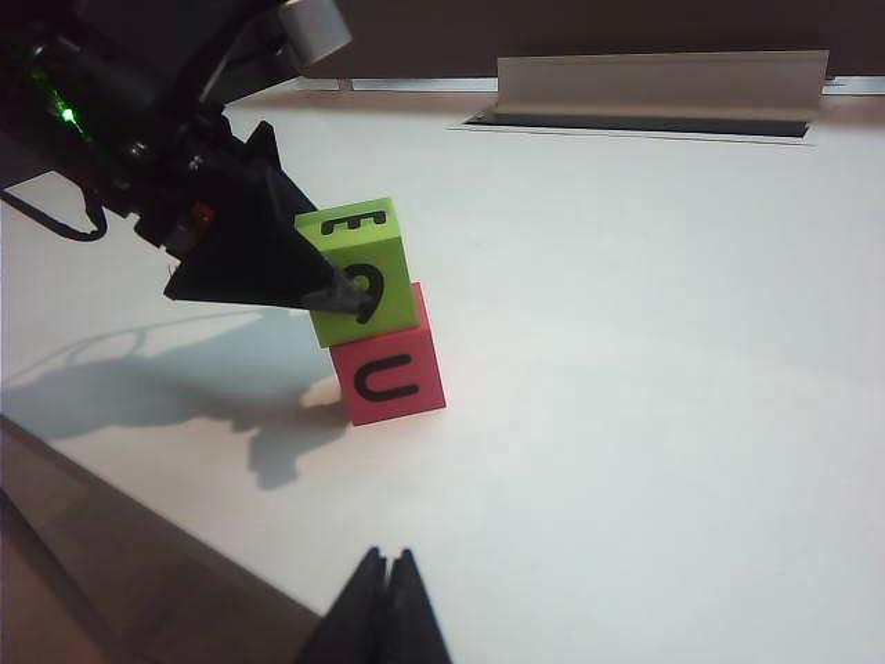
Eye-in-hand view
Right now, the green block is 210 millimetres from the gripper tips.
